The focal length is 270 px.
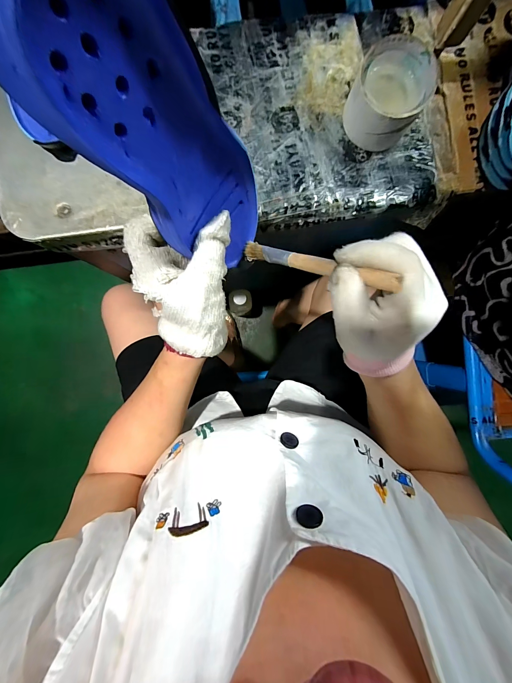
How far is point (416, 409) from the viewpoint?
0.264m

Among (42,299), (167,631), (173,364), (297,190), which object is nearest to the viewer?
(167,631)

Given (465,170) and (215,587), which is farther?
(465,170)

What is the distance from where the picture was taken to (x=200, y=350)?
0.819ft

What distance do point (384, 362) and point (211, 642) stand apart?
0.201 m

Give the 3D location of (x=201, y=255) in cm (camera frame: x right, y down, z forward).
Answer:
(-4.3, -6.8, 21.8)

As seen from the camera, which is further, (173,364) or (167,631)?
(173,364)

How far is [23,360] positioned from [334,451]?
1.294 m

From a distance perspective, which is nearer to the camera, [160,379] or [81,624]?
[81,624]

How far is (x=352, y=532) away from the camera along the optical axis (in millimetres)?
171

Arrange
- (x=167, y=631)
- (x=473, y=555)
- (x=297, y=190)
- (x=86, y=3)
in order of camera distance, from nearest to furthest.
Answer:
(x=86, y=3)
(x=167, y=631)
(x=473, y=555)
(x=297, y=190)

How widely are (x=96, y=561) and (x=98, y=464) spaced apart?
14.6cm

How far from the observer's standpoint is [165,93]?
0.138 m

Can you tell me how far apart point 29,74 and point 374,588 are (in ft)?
0.988

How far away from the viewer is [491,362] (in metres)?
0.462

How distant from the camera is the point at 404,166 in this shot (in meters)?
0.336

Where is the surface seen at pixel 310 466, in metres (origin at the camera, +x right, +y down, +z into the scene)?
(0.045, 0.103, 0.227)

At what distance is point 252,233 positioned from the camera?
26.3 centimetres

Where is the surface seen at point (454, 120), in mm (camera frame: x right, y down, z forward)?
(245, -273, 339)

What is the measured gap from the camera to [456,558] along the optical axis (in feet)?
0.614

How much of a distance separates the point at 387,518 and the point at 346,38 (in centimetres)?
50.9

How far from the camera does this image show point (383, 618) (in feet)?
0.537

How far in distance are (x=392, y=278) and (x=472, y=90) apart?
0.373 metres
